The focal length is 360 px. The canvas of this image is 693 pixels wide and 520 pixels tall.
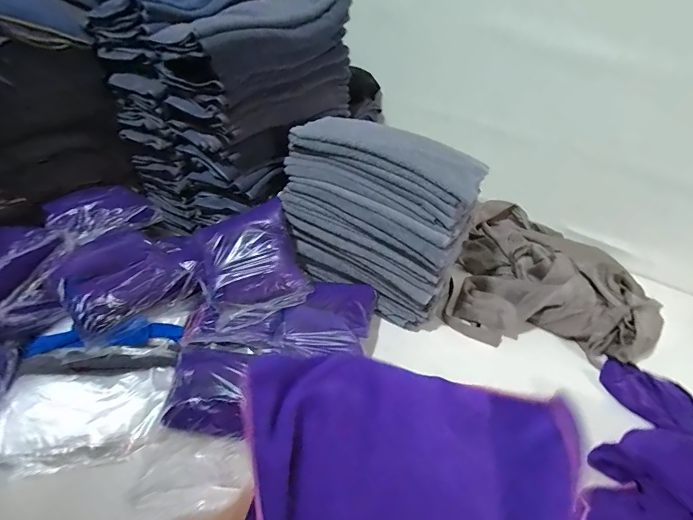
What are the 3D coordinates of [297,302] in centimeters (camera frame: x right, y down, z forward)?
(-9.1, 7.9, 68.0)

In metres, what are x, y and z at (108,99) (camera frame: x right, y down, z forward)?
(-0.516, -0.350, 0.785)

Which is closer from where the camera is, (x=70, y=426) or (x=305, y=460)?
(x=305, y=460)

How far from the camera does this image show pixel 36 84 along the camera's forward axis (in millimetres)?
675

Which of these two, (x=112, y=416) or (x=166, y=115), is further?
(x=166, y=115)

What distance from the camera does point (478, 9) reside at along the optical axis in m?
1.185

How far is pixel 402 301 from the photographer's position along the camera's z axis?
0.720 meters

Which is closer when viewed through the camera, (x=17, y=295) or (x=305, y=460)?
(x=305, y=460)

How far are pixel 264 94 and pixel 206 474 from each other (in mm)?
629

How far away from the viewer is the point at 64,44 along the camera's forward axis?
682 mm

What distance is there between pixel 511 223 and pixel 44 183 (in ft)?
3.681

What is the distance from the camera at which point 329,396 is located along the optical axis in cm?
30.2

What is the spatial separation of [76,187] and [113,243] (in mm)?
266

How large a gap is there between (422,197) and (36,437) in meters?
0.679

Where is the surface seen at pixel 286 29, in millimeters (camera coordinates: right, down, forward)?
(-106, -406, 636)

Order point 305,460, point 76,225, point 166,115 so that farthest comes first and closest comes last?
point 166,115
point 76,225
point 305,460

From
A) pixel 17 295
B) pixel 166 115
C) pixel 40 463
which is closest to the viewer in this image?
pixel 40 463

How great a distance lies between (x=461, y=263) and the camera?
2.907ft

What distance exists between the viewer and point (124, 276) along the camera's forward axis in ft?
1.984

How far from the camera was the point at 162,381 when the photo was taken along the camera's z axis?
59.6 centimetres

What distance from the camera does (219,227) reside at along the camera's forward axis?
71.3cm

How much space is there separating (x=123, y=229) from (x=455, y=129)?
122.3cm

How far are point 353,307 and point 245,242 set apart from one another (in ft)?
0.786
